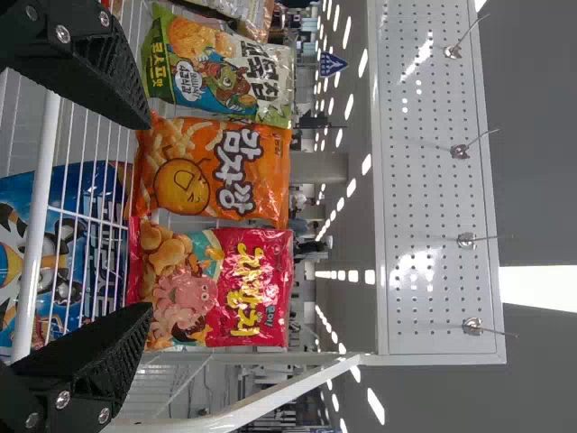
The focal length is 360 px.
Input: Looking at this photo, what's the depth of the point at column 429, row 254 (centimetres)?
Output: 55.5 centimetres
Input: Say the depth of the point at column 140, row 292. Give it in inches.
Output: 18.2 inches
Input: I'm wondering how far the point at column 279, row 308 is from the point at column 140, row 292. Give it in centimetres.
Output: 19.5 centimetres
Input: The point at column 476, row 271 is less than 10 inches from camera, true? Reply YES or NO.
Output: NO
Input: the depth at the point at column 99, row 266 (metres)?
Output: 0.487 metres
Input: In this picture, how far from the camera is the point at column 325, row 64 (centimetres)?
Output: 562.5 centimetres
